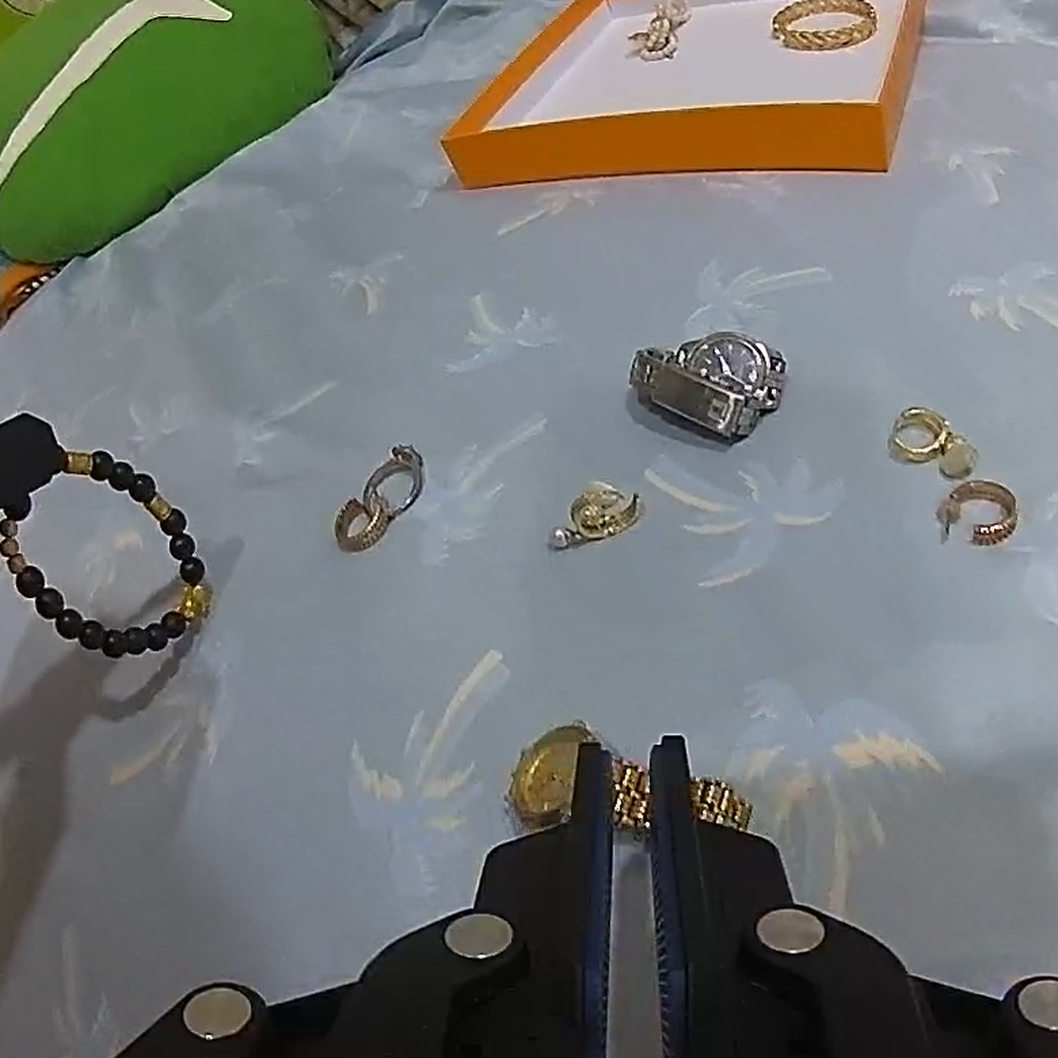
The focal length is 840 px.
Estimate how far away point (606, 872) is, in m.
0.095
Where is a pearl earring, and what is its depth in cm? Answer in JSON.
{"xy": [602, 514], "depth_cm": 21.5}
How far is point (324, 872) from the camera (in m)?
0.173
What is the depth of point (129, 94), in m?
0.495
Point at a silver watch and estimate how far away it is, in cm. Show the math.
Location: (708, 385)
Endpoints: (637, 351), (777, 407)
Apparent span = sqrt((777 - 637)**2 + (407 - 351)**2) = 151 px
Physical span ~ 4.1 cm
Distance from the camera = focal length * physical span / apparent span = 840 * 4.1 / 151 = 22.8 cm
